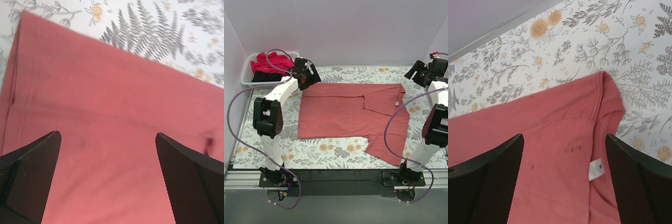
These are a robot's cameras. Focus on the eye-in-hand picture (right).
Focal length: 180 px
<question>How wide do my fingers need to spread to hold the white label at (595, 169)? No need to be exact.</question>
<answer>24 millimetres</answer>
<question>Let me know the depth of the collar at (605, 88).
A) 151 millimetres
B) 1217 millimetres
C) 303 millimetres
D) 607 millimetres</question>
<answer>C)</answer>
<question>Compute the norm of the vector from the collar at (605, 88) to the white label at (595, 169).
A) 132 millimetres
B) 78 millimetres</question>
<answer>A)</answer>
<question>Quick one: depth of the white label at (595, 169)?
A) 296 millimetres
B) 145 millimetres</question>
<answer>A)</answer>
